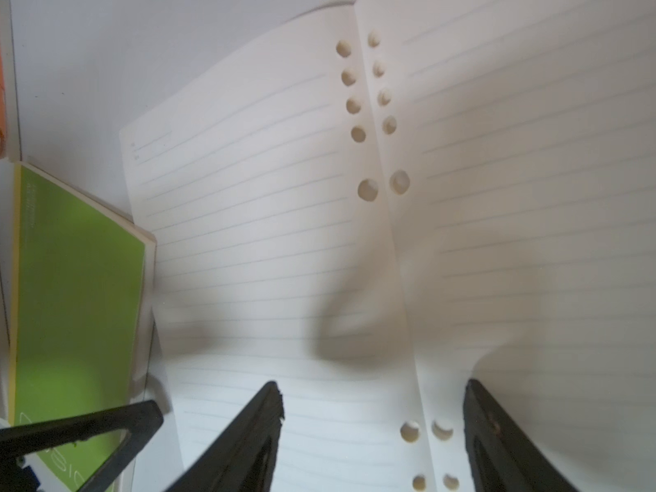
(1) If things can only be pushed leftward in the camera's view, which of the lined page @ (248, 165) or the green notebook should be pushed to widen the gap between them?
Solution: the green notebook
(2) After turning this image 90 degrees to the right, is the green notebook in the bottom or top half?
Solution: top
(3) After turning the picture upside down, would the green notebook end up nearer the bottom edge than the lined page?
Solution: no
